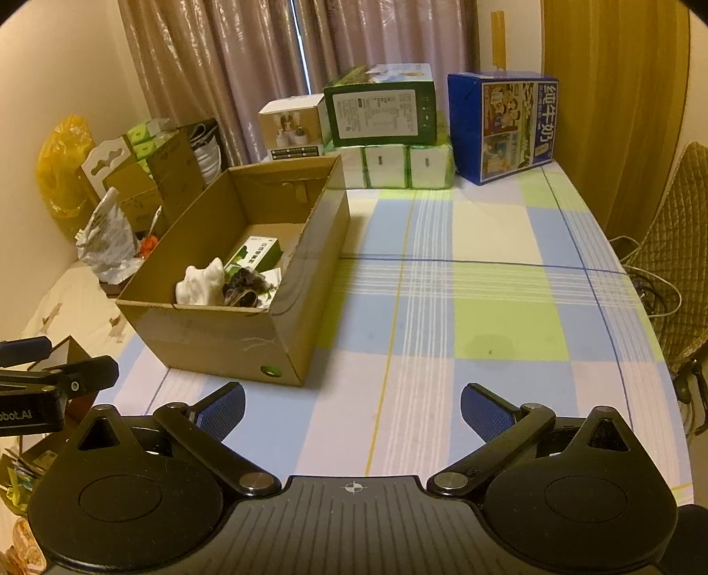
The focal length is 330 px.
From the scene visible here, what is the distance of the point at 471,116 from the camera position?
1.752ft

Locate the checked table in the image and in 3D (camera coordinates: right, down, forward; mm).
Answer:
[509, 327], at (199, 27, 389)

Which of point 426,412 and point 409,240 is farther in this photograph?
point 409,240

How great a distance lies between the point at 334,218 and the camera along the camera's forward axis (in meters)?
0.476

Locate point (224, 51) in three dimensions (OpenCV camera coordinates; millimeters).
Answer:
(-660, -1305, 1227)

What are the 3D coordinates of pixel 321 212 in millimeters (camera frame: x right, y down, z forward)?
(-41, -118, 405)

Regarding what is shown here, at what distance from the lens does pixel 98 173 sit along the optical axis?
3.568ft

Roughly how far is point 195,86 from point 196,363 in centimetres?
178.7

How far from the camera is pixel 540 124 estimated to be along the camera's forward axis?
1.918 feet

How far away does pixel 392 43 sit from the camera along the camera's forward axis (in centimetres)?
114.2

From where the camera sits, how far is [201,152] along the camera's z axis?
4.598ft

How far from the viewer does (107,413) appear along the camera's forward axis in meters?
0.068

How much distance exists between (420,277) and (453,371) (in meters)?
0.161

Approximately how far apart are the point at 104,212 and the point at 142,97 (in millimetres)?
1095

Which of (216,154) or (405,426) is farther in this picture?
(216,154)

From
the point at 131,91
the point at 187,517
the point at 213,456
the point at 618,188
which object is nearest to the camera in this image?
the point at 187,517

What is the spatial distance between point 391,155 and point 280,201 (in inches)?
9.08

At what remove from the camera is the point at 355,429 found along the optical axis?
32.8 centimetres
